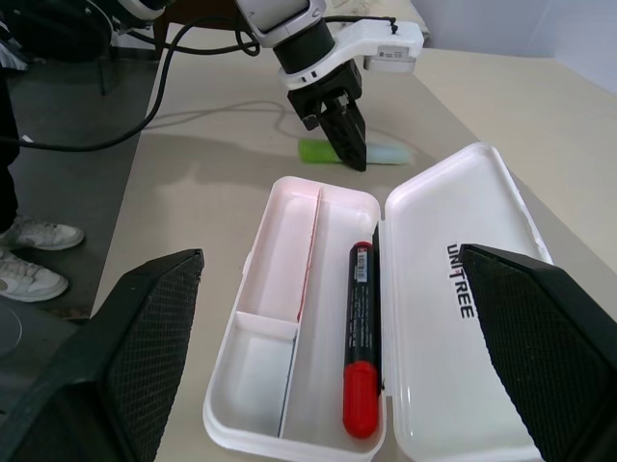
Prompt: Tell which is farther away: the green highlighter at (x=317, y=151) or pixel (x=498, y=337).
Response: The green highlighter at (x=317, y=151).

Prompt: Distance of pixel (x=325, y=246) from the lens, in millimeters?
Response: 308 mm.

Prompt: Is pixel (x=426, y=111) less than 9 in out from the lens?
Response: Nope.

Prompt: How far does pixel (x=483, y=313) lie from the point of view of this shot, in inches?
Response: 3.5 in.

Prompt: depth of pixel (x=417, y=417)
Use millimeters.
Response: 196 mm.

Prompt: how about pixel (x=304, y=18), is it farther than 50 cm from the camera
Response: Nope.

